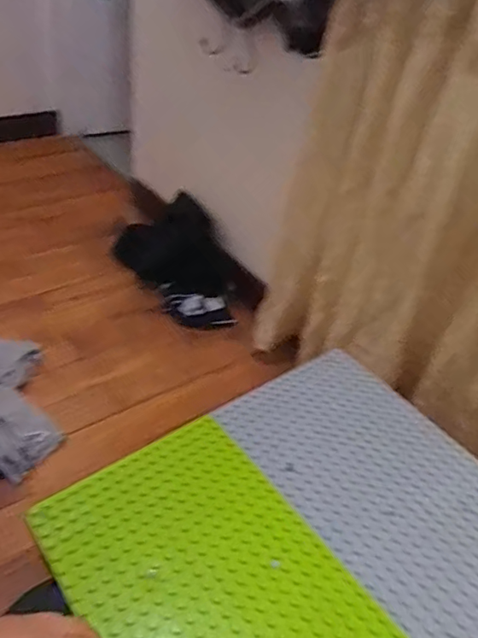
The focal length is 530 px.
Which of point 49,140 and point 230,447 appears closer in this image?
point 230,447

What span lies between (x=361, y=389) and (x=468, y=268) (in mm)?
233

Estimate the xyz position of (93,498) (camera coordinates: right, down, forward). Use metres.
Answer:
(-0.168, 0.207, 0.617)

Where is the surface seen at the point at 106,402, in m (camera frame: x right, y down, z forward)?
(-0.278, 0.175, 1.111)

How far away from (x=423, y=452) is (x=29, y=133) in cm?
192.4

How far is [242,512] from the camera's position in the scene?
0.625 meters

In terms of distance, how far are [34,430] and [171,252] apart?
2.118 feet

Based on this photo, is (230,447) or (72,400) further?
(72,400)

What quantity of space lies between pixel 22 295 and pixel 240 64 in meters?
0.789

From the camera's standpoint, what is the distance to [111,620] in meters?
0.520

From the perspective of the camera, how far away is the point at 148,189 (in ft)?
5.820

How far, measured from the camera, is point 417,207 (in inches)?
30.41

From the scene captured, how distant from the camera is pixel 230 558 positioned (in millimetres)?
581

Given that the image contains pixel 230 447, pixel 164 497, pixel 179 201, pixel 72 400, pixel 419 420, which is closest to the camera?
pixel 164 497

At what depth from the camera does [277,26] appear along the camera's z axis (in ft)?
3.286

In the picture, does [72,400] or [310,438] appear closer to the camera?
[310,438]

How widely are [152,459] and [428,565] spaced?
1.105ft

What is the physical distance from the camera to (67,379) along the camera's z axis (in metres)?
1.142

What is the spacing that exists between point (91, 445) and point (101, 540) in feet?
1.516

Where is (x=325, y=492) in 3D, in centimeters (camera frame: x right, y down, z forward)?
(10.5, 21.0, 65.5)

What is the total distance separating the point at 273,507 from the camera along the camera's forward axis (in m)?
0.633

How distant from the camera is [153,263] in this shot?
1507mm

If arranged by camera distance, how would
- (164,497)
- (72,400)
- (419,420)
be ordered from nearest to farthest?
(164,497), (419,420), (72,400)
